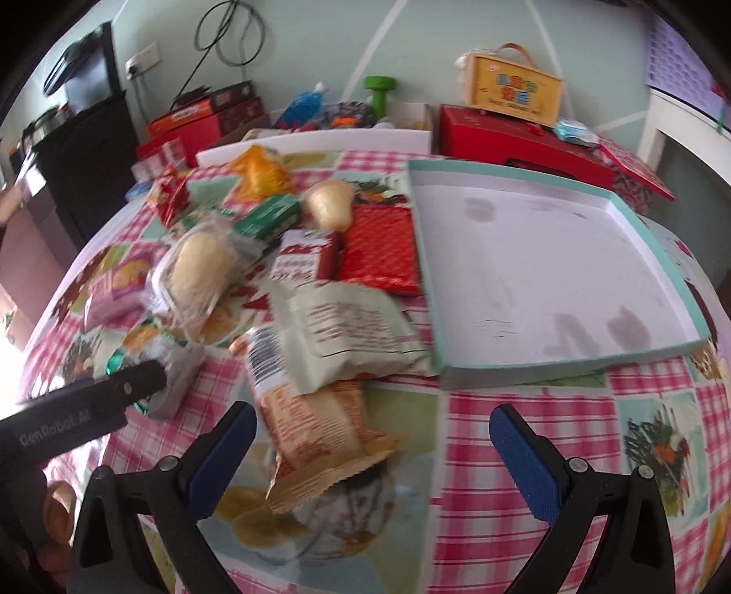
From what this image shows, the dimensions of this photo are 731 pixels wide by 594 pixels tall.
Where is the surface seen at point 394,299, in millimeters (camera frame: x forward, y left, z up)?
(188, -16, 15)

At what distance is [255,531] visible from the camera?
103 millimetres

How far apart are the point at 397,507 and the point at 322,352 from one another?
3.24 inches

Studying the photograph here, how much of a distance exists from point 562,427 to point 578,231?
0.714 ft

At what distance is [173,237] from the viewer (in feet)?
0.72

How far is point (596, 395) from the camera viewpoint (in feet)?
0.45

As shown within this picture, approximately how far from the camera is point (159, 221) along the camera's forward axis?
27.8 centimetres

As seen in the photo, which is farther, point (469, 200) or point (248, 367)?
point (469, 200)

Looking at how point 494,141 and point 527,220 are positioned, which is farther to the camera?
point 494,141

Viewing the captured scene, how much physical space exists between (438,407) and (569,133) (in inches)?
23.74

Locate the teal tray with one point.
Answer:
(567, 361)

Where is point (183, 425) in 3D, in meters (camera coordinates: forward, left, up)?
(0.136, 0.115, -0.063)

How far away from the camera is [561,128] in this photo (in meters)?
0.37

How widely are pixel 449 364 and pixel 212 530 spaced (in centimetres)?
15.3

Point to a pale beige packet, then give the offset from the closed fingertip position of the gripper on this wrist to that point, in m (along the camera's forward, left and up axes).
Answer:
[347,329], offset (-0.008, 0.011, 0.033)

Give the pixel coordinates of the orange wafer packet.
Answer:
(319, 430)

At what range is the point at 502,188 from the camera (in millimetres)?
267

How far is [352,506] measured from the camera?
0.11 meters

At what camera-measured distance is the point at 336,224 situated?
0.22 meters

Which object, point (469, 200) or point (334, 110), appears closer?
point (469, 200)
